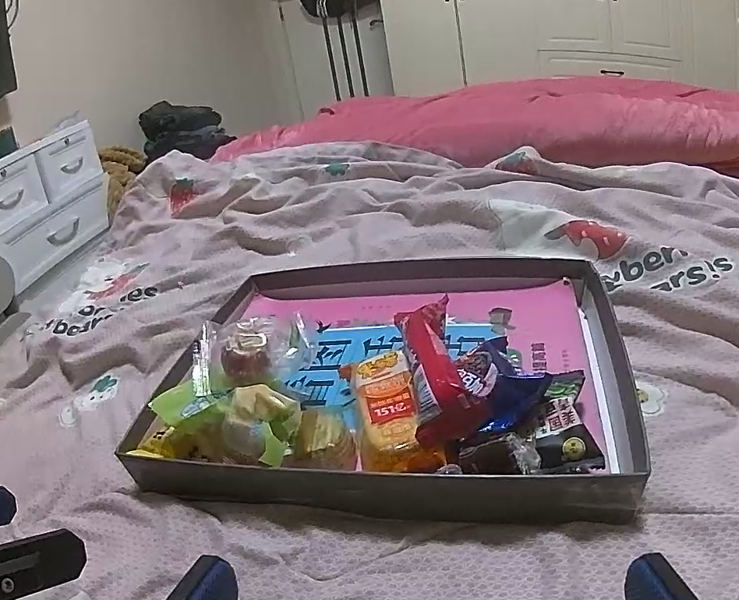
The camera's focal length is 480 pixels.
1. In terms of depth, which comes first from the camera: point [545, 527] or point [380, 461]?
Point [545, 527].
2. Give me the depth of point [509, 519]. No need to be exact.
0.20 m.
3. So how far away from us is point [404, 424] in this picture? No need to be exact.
0.24 m.
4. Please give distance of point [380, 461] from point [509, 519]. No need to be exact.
0.07 m.
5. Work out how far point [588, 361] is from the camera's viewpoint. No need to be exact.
0.29 m.
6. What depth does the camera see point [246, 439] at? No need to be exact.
0.23 m.
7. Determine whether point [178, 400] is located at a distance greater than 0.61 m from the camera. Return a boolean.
False
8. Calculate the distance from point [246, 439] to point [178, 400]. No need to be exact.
0.06 m.
